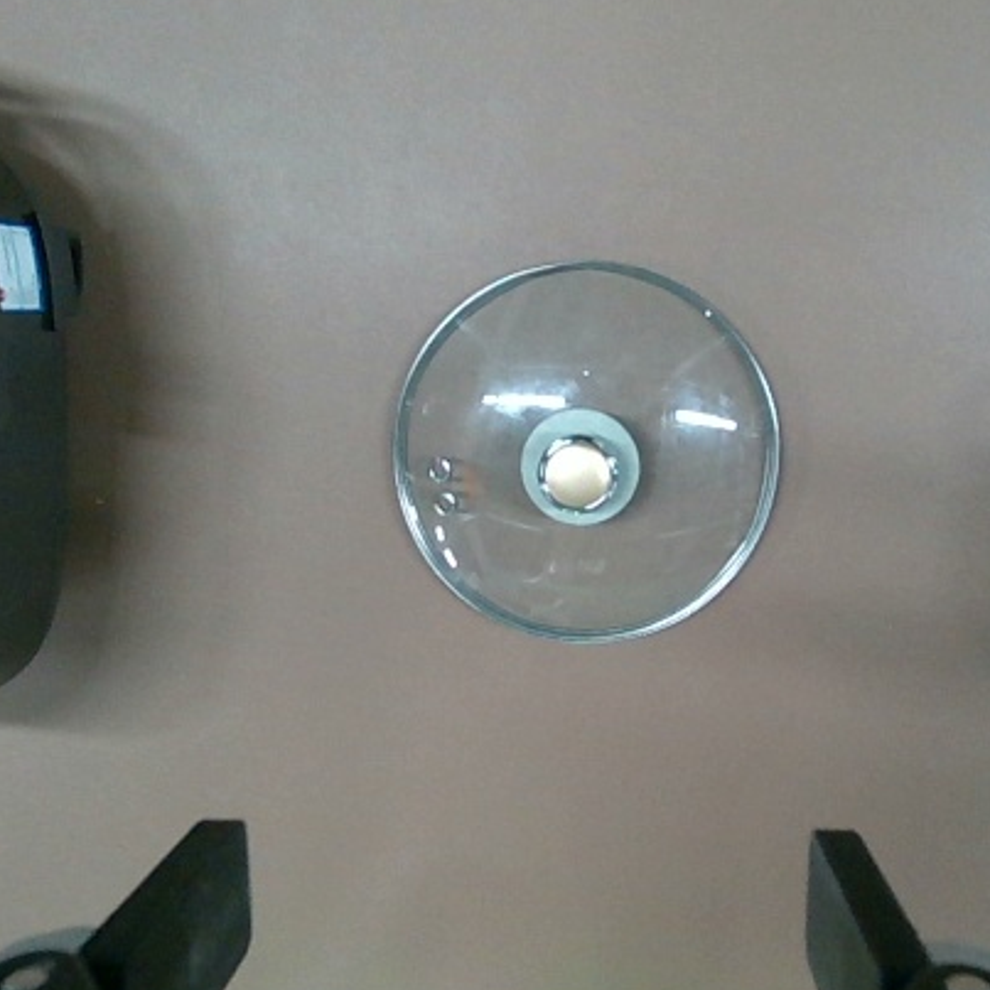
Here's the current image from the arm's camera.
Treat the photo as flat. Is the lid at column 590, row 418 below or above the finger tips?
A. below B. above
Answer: B
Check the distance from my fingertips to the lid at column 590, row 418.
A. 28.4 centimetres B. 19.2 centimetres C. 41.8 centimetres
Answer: C
